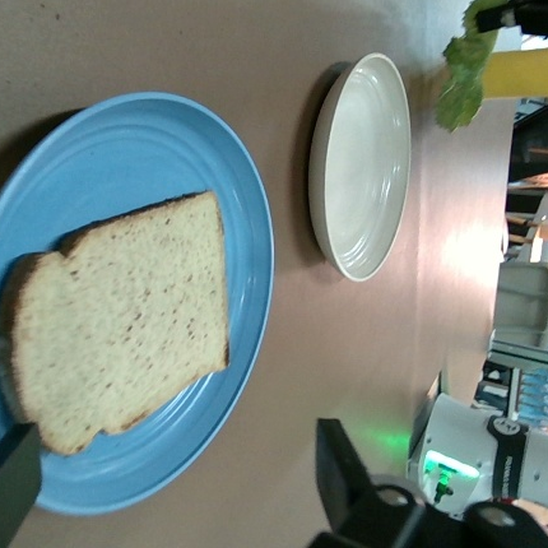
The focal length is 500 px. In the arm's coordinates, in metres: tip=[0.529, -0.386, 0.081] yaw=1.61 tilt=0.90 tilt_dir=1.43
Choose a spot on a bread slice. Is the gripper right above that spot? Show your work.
Bread slice: at (112, 319)
Going straight down, the gripper lands at: (53, 373)
Gap right in the image ≈ 0.034 m
Gap up in the image ≈ 0.014 m
Image right, in the arm's axes = (cos(yaw), sin(yaw)) = (cos(1.61), sin(1.61)) = (-0.039, 0.999)
Image up, in the arm's axes = (-sin(yaw), cos(yaw)) = (-0.999, -0.039)
Move = gap right · image right + gap up · image up = 0.034 · (-0.039, 0.999) + 0.014 · (-0.999, -0.039) = (-0.015, 0.033) m
Target = tip + move = (0.529, -0.386) + (-0.015, 0.033) = (0.514, -0.353) m
Length of the move = √((-0.015)² + 0.033²) = 0.036 m
Lined up (within 0.02 m)? 0.036 ≥ 0.02, so no
